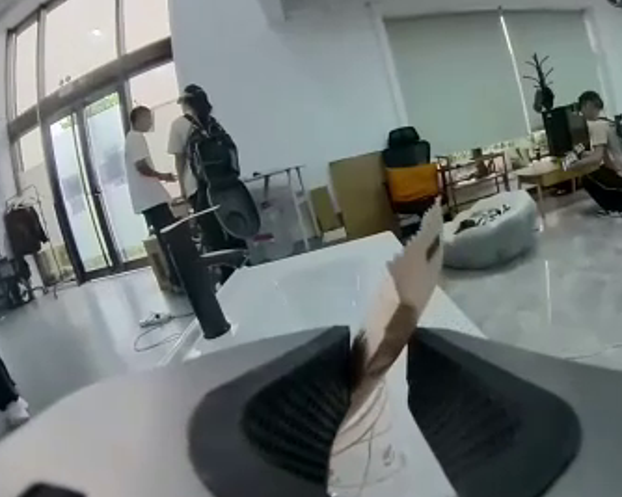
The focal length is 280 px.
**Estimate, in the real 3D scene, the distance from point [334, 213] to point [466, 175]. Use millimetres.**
1643mm or so.

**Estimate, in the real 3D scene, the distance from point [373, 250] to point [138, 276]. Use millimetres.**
3634mm or so.

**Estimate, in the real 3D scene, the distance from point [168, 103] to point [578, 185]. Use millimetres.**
5137mm or so.

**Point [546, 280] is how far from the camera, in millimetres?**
Estimated at 1411mm.

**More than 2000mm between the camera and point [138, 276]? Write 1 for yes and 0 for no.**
1

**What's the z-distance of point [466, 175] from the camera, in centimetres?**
It's 288.4cm away.

